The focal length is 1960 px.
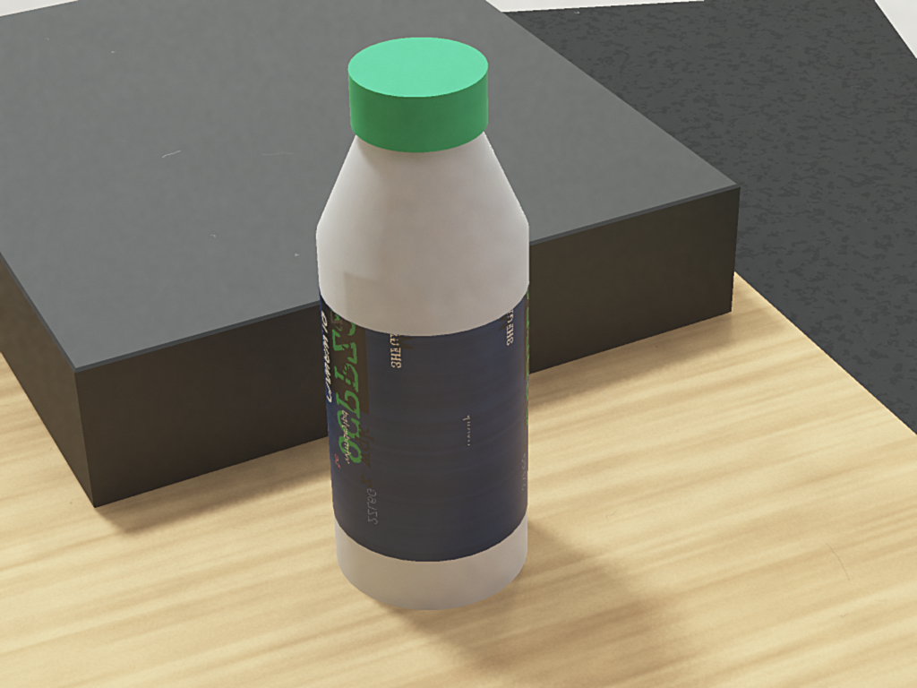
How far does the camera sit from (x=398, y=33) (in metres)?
0.65

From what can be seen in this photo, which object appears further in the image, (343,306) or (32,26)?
(32,26)

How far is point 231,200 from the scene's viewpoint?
0.56 meters

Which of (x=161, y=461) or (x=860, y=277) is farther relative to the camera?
(x=860, y=277)

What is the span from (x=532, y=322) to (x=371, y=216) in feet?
0.43

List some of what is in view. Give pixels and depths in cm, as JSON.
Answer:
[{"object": "bottle", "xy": [425, 335], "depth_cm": 43.0}]

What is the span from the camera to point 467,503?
457mm

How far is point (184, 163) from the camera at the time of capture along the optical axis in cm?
57.5

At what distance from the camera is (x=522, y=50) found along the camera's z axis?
638mm

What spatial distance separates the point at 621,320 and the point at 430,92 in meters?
0.17

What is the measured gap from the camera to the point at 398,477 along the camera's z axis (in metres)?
0.45

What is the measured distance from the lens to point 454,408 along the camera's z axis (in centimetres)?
44.2

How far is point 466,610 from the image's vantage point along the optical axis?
18.60 inches

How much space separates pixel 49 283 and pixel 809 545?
209 mm

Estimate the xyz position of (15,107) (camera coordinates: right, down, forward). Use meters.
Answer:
(-0.137, -0.073, 0.608)

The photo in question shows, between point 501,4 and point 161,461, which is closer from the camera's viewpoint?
point 161,461

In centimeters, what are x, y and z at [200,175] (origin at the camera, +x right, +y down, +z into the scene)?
(-7.5, -4.9, 56.9)

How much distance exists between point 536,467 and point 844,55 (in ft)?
0.94
